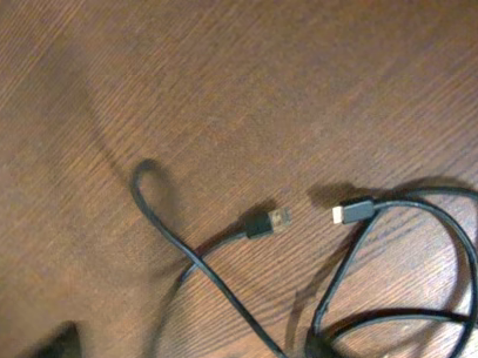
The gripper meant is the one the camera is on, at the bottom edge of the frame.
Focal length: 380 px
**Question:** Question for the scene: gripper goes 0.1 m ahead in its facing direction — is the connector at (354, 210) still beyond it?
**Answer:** Yes

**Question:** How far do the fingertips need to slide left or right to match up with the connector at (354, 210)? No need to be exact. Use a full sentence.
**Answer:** Relative to the jaws, the side-to-side position of the connector at (354, 210) is 4 in to the right.

